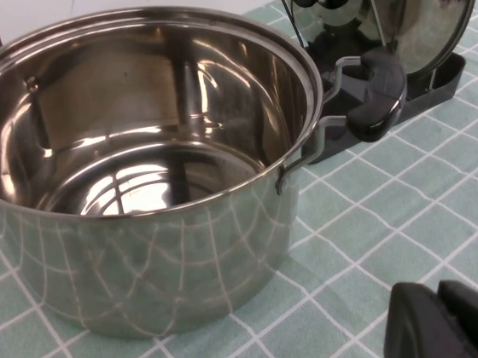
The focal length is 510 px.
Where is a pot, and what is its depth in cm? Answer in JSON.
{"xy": [134, 141], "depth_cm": 45.4}
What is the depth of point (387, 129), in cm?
24.9
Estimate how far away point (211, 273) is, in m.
0.294
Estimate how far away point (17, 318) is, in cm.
35.2
